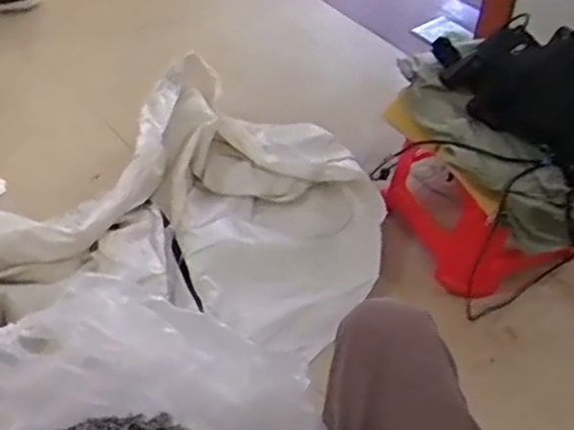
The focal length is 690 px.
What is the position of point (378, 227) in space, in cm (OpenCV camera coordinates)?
(17.9, 2.4, 135.1)

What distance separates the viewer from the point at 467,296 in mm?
1321

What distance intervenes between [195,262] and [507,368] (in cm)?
57.6

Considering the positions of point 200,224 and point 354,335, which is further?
point 200,224

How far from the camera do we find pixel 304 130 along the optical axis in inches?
62.72

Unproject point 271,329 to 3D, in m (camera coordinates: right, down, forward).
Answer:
(-0.028, 0.204, 1.227)

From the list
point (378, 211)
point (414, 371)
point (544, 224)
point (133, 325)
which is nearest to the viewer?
point (414, 371)

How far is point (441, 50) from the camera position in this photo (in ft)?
4.34

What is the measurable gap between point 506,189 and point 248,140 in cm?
59.9

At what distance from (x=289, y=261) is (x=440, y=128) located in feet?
1.22

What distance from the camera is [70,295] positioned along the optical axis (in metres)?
0.76

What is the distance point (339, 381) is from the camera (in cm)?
62.5

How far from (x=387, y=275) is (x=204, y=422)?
634 mm

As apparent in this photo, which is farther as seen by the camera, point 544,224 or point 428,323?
point 544,224

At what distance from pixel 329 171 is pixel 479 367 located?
483 millimetres

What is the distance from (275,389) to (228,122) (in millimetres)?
860

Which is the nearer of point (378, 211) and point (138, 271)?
point (138, 271)

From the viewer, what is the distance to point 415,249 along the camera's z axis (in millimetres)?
1346

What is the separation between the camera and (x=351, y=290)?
1.27m

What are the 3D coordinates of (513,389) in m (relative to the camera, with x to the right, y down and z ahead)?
(0.388, 0.301, 1.179)

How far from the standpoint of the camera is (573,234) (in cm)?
113.6

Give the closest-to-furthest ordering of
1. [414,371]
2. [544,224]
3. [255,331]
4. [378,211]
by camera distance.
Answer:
[414,371]
[544,224]
[255,331]
[378,211]

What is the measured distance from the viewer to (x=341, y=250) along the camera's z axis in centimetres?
133.8
